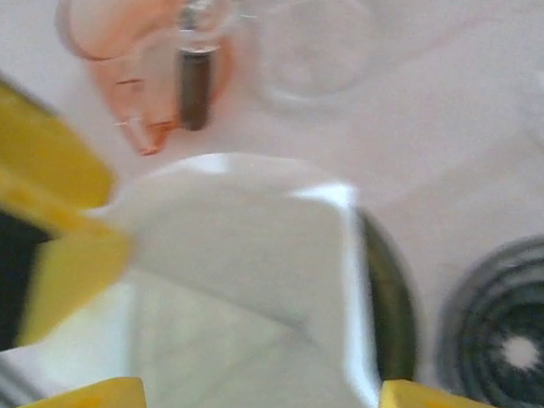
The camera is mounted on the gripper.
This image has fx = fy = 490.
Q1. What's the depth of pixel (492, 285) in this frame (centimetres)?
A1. Close to 23.2 centimetres.

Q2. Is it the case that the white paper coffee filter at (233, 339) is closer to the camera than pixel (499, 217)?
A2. yes

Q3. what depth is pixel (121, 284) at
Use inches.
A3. Depth: 6.3 inches.

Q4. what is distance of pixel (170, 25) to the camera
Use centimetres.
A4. Roughly 38.2 centimetres.

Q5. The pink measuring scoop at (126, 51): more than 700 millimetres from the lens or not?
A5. no

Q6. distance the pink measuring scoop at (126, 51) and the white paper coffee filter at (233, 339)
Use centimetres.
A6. About 28.7 centimetres, straight-line.

